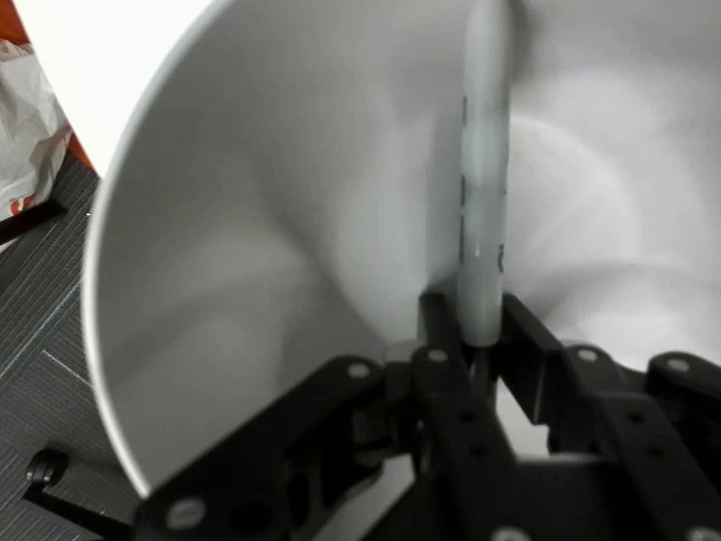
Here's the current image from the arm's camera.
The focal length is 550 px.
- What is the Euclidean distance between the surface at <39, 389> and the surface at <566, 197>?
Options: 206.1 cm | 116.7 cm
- 116.7 cm
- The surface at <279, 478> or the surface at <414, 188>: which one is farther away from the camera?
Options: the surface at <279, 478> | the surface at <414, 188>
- the surface at <414, 188>
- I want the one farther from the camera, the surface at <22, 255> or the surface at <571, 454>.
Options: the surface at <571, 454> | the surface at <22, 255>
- the surface at <22, 255>
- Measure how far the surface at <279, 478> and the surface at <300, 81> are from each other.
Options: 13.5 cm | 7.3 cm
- 7.3 cm
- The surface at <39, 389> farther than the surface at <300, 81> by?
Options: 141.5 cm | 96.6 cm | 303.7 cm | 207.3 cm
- 96.6 cm
